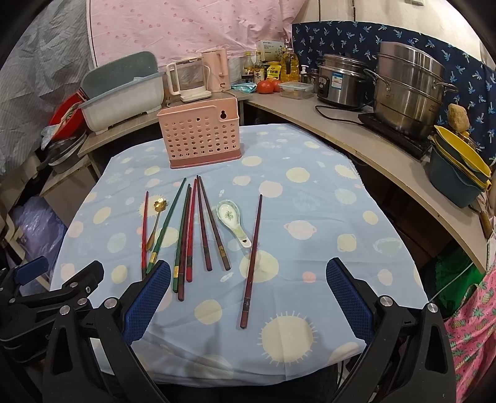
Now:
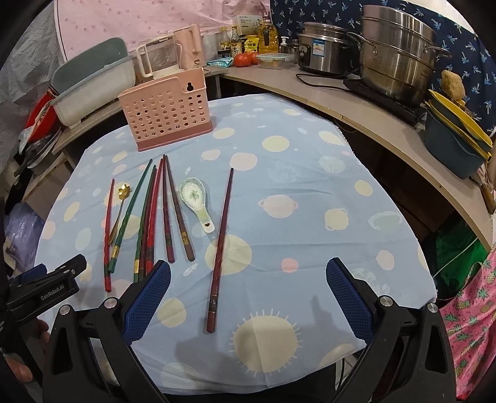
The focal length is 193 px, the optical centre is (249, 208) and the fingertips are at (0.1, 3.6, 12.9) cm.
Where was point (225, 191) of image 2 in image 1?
[256, 214]
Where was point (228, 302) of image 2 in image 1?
[258, 304]
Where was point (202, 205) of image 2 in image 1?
[237, 224]
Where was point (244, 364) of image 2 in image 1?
[269, 355]
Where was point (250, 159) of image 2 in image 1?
[276, 187]
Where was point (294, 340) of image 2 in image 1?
[311, 336]
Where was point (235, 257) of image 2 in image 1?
[265, 268]
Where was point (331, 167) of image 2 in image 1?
[345, 198]
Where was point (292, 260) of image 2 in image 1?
[311, 273]
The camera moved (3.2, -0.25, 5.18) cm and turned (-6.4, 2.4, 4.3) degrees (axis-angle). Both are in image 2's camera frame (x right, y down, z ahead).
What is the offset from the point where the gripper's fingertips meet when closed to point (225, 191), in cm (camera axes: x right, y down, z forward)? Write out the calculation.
Same point in image 1: (256, 214)
Lens distortion: small
Without the rotation = (256, 214) rotated by (6.4, -2.4, -4.3) degrees = (248, 192)
Shift in x = 248 - 225 = 23 px
Pixels from centre = 248 - 249 = -1 px
Depth = (focal length * move right - pixels from centre * move ahead) / shift = (193 * 3.2 - (-1) * 5.18) / 23 = (617.6 - (-5.18)) / 23 = 622.78 / 23 = 27.1 cm
Right of the camera = (x - centre x) * depth / focal length = (225 - 249) * 27.1 / 193 = -3.4 cm
Down from the camera = (y - centre y) * depth / focal length = (191 - 208) * 27.1 / 193 = -2.4 cm
Offset = (right, down, depth) - fingertips = (-3.4, -2.4, 27.1) - (0.1, 3.6, 12.9) = (-3.5, -6.0, 14.2) cm
Between the fingers? no
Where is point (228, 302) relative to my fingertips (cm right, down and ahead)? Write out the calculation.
Same point in image 1: (258, 304)
Lens distortion: too large to triangulate
Depth by eye: about 18.1 cm
Right of the camera: about -2.2 cm
Down from the camera: about 9.7 cm
Offset = (right, down, depth) - fingertips = (-2.2, 9.7, 18.1) - (0.1, 3.6, 12.9) = (-2.3, 6.1, 5.2) cm
Between the fingers? no
